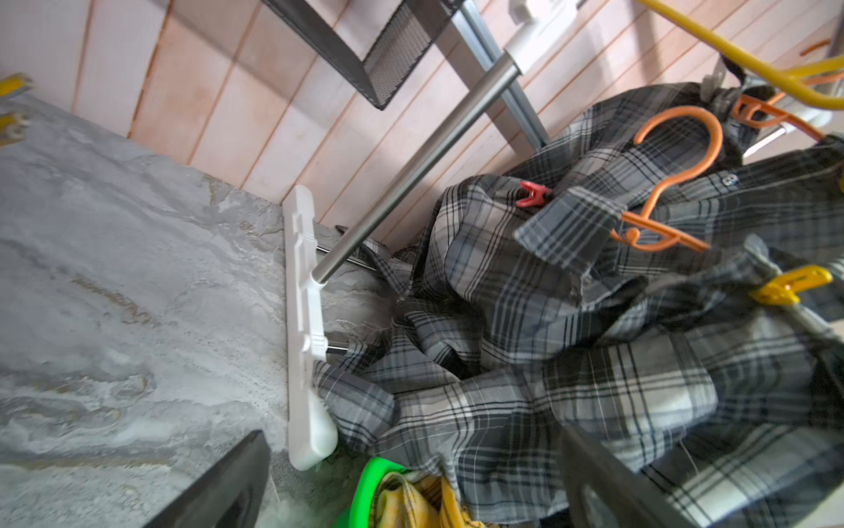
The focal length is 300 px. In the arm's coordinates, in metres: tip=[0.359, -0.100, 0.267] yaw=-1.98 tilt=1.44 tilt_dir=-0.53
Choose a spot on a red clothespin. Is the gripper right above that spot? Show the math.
Red clothespin: at (532, 194)
Going straight down, the gripper lands: below the image
Offset right in the image ≈ 0.131 m
Offset up in the image ≈ 0.279 m
Image right, in the arm's axes = (cos(yaw), sin(yaw)) = (cos(-1.98), sin(-1.98)) = (-0.398, -0.917)
Image up, in the arm's axes = (-sin(yaw), cos(yaw)) = (0.917, -0.398)
Move = offset right × image right + offset up × image up = 0.131 × (-0.398, -0.917) + 0.279 × (0.917, -0.398) = (0.204, -0.231) m
New position = tip + move = (0.359, -0.100) + (0.204, -0.231) = (0.563, -0.331) m
Length of the move = √(0.204² + (-0.231)²) = 0.308 m
Lined up (within 0.02 m)? 0.308 ≥ 0.02, so no
